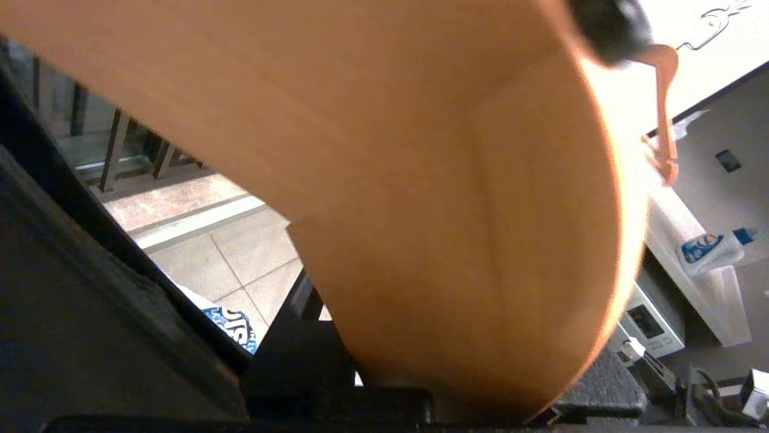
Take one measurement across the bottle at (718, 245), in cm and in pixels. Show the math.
Physical size ≈ 9.8 cm
Opposite edges: (715, 234), (725, 265)
Size in pixels = √((725 − 715)² + (265 − 234)²) = 33 px
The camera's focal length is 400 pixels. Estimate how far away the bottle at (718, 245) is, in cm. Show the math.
Depth = focal length × physical size / size in pixels = 400 × 9.8 / 33 = 118.8 cm
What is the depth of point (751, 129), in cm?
137.3
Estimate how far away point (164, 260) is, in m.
1.211
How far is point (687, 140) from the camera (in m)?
1.467
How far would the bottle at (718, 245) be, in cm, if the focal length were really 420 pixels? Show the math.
Depth = focal length × physical size / size in pixels = 420 × 9.8 / 33 = 124.7 cm
